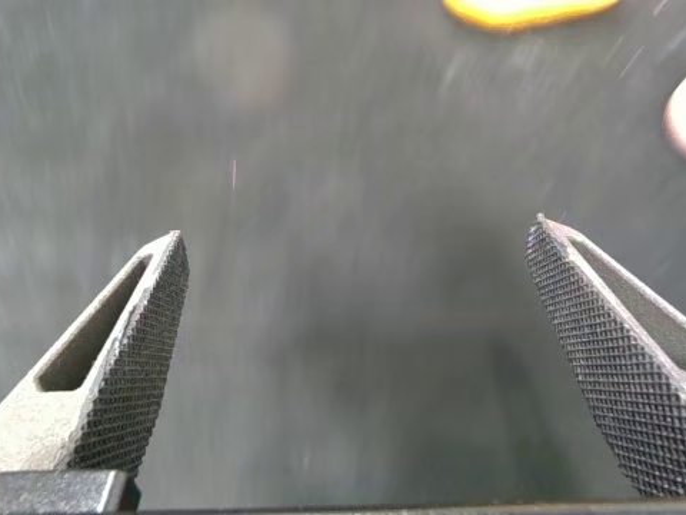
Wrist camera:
(1) Could you tell me how far apart the point at (x=673, y=253) and the point at (x=623, y=75) really are? Answer in cm. Round it.
Solution: about 13 cm
(2) Could you tell me how far apart the point at (x=445, y=292) and the point at (x=87, y=295) really are? Answer in cm. Round it.
Solution: about 18 cm
(3) Could you tell me how far apart the point at (x=260, y=67) and the point at (x=643, y=222) really are? Answer in cm. Round it.
Solution: about 25 cm
